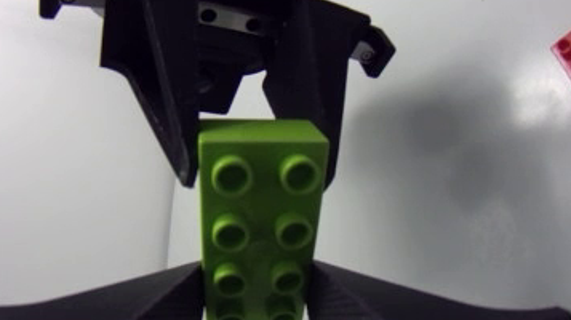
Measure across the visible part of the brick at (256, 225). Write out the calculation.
Real size ≈ 3.1 cm
Edge pixels: (200, 225), (315, 225)
Apparent size = 315 − 200 = 115 px
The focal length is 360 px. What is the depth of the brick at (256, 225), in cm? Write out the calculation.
Distance from the camera = focal length × real size ÷ apparent size = 360 × 3.1 ÷ 115 = 9.7 cm
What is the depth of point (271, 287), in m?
0.102
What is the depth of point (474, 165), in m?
0.184
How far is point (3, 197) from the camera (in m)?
0.585
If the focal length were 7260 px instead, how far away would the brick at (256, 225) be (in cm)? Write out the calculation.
Distance from the camera = focal length × real size ÷ apparent size = 7260 × 3.1 ÷ 115 = 195.7 cm
